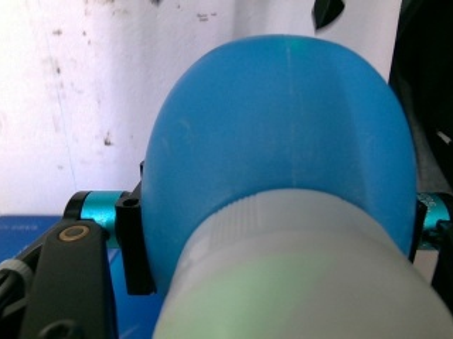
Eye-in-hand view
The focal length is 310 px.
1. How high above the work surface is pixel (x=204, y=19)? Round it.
Its height is 0 inches.
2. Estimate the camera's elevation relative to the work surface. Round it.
It's 11 inches up.
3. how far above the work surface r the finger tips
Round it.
The drop is 7 inches.
